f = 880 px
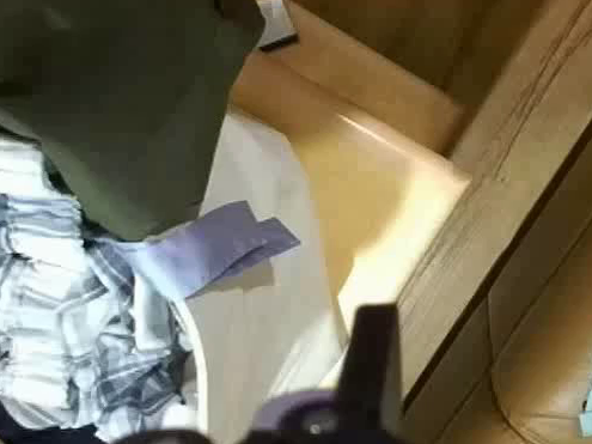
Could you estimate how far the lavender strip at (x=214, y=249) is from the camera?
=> ~50.4 centimeters.
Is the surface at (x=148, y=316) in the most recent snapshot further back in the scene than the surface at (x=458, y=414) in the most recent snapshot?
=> No.
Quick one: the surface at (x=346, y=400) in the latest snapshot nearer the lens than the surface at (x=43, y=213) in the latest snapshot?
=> Yes.
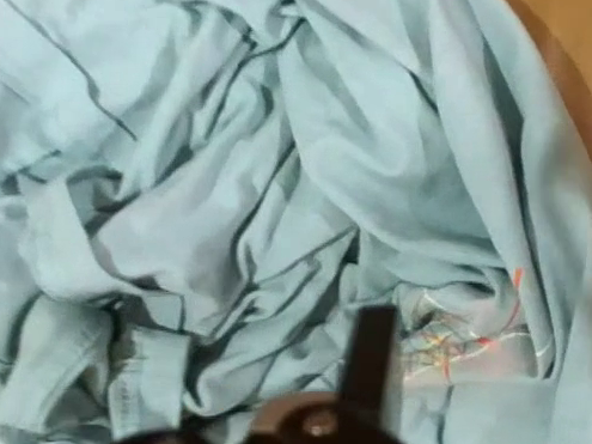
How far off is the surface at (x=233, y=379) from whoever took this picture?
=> ~34.0 centimeters.
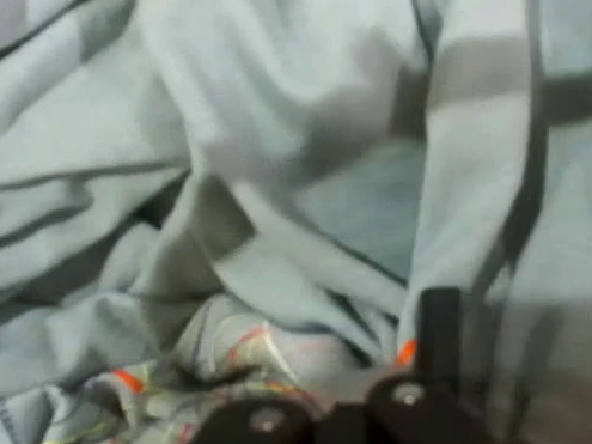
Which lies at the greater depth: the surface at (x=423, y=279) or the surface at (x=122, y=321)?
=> The surface at (x=122, y=321).
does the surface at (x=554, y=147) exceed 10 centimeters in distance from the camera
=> Yes.
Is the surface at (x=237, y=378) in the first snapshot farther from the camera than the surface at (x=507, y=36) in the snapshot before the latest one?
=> Yes.
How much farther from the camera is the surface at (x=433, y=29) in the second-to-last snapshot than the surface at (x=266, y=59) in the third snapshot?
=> 14.9 centimeters.
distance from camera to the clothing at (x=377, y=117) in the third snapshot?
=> ~17.3 centimeters.
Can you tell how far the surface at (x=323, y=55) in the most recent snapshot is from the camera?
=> ~17.0 centimeters.
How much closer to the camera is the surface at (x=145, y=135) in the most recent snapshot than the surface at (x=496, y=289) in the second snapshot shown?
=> 12.4 centimeters.
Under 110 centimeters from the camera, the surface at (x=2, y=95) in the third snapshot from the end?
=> Yes.
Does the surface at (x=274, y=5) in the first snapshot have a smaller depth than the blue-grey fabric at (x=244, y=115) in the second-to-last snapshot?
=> No.
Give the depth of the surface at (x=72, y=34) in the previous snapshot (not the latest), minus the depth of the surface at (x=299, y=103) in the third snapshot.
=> 19.6 centimeters.
